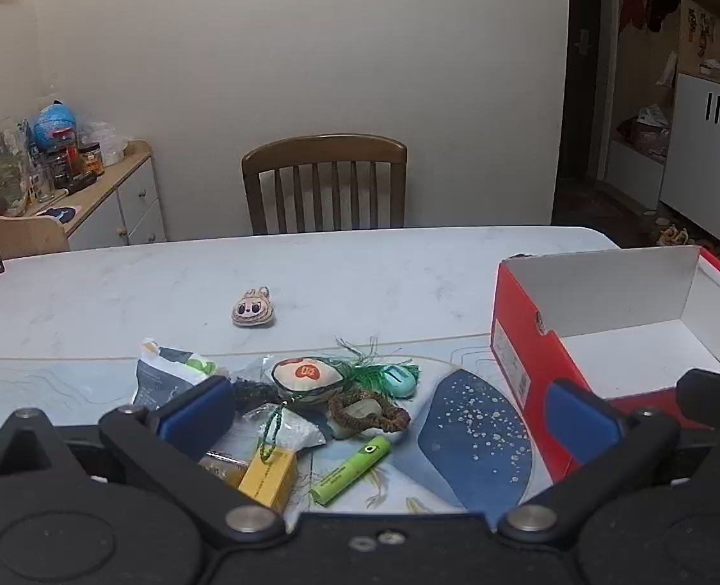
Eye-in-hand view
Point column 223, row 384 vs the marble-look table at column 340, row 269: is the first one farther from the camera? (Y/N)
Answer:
N
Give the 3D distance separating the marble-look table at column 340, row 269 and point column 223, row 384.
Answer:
about 55.6cm
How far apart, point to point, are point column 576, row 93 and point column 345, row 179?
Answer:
about 236.4cm
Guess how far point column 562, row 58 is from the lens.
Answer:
about 127.6cm
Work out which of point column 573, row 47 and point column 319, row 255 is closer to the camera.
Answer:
point column 319, row 255
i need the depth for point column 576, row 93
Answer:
about 283.6cm
